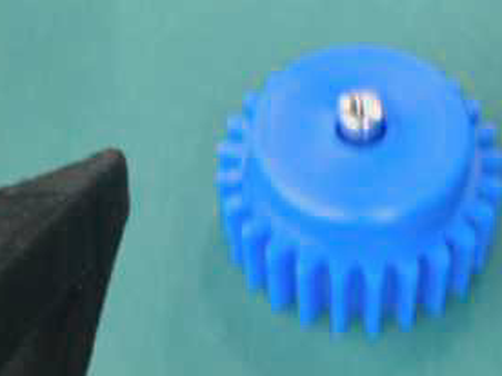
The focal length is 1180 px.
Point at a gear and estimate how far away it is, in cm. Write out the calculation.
Pixel: (359, 173)
Endpoints: (352, 321), (368, 45)
Size in pixels = sqrt((368 - 352)^2 + (321 - 45)^2) = 276 px
Real size ≈ 7.6 cm
Depth = focal length * real size / size in pixels = 1180 * 7.6 / 276 = 32.5 cm
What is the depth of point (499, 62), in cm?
38.1
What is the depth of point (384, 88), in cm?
31.9
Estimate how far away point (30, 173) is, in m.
0.356
